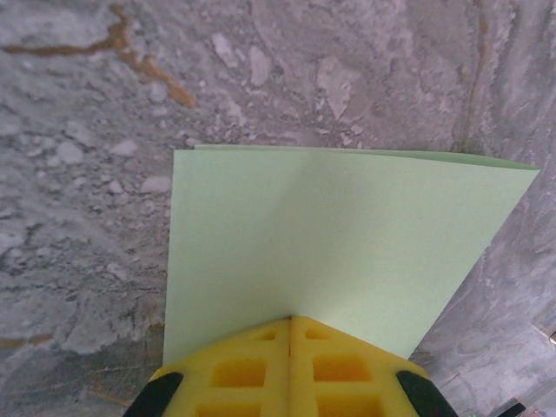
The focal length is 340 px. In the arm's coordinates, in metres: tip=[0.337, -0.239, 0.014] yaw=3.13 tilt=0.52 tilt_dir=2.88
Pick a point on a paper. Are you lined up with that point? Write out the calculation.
Paper: pixel (360, 242)
Where the gripper would land: (285, 334)
Offset right in the picture ≈ 0.019 m
Offset up in the picture ≈ 0.027 m
Picture right, in the arm's axes = (cos(yaw), sin(yaw)) = (cos(3.13), sin(3.13)) = (-1.000, 0.012)
Picture up, in the arm's axes = (-sin(yaw), cos(yaw)) = (-0.012, -1.000)
Move = offset right × picture right + offset up × picture up = 0.019 × (-1.000, 0.012) + 0.027 × (-0.012, -1.000) = (-0.019, -0.027) m
New position = tip + move = (0.337, -0.239) + (-0.019, -0.027) = (0.318, -0.266) m
Length of the move = √((-0.019)² + (-0.027)²) = 0.033 m
Lined up (within 0.02 m)? 0.033 ≥ 0.02, so no
